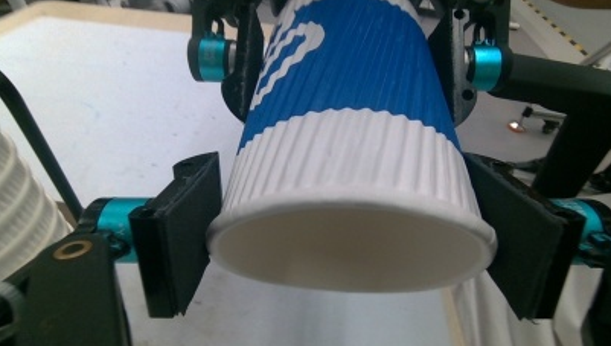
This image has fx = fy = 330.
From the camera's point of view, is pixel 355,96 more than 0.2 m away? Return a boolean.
false

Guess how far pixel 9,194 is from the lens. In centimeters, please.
14.9 cm.

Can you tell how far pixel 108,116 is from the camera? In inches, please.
Roughly 12.6 in from the viewpoint.

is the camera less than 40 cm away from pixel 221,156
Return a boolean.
true

